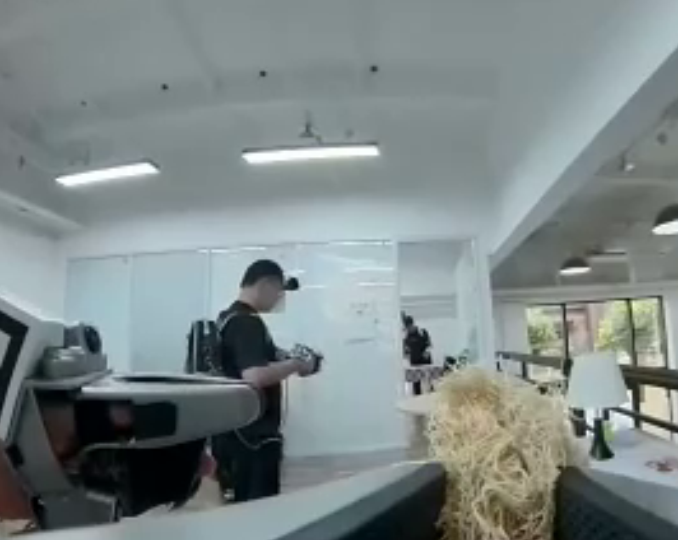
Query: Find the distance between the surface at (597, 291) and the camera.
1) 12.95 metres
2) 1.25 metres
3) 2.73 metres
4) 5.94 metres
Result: 4
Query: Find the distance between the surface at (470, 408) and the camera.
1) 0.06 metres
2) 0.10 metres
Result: 2
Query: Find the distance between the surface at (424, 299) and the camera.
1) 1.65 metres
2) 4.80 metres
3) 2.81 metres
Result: 2
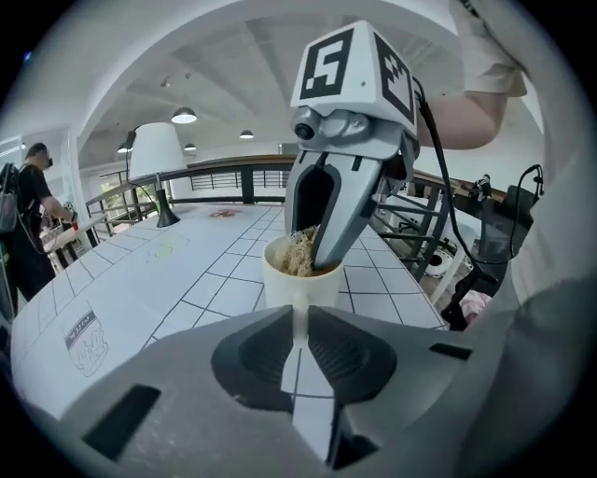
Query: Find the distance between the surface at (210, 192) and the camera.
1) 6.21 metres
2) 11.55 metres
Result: 1
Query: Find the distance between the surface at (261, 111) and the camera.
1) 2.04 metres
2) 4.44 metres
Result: 2
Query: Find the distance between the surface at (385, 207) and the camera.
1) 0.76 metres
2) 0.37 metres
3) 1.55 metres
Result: 1
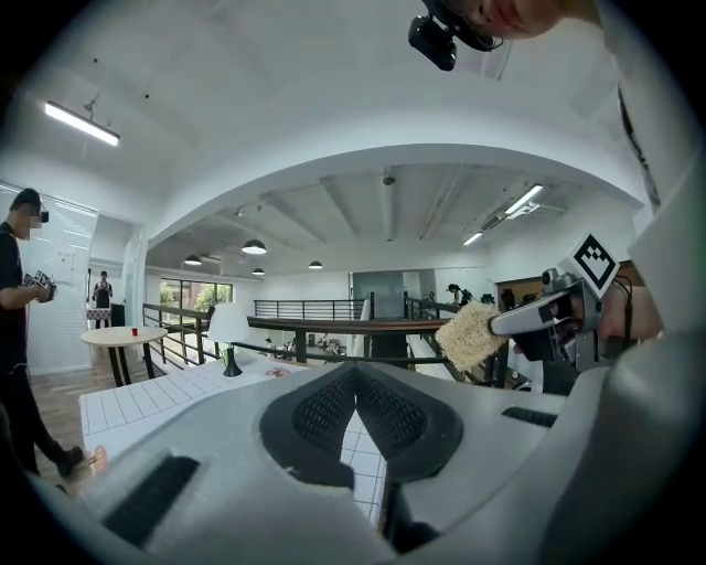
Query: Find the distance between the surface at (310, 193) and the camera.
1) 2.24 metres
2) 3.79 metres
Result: 2
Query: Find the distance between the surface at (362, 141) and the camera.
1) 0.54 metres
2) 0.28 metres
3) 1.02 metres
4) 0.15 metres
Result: 3
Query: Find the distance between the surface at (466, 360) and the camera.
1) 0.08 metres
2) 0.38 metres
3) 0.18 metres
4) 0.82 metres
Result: 3
